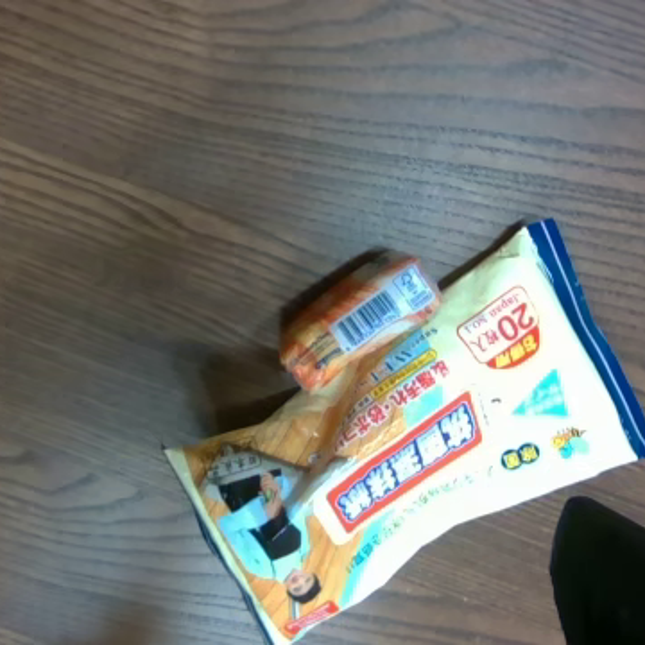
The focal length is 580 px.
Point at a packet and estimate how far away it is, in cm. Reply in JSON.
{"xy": [475, 412], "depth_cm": 28.2}
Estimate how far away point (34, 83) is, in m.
0.295
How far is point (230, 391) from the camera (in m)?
0.318
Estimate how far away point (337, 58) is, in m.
0.283
